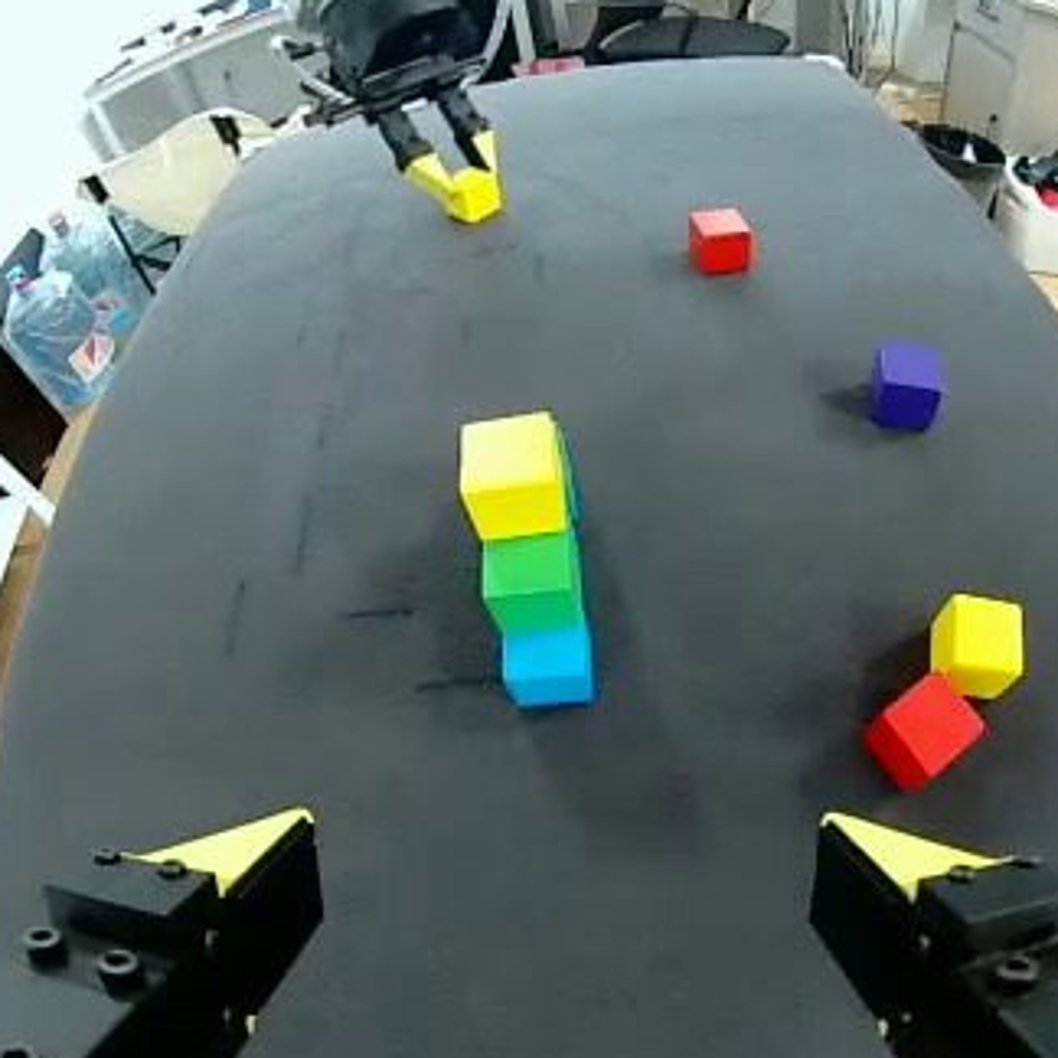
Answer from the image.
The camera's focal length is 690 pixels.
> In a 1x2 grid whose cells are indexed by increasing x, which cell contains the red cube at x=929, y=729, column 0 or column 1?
Column 1
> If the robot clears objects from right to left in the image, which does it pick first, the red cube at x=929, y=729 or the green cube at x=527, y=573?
The red cube
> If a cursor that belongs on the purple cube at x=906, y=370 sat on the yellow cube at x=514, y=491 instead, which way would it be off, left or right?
Left
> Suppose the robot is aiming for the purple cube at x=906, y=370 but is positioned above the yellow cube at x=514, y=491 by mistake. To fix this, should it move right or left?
Right
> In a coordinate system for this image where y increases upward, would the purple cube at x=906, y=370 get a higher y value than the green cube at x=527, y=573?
Yes
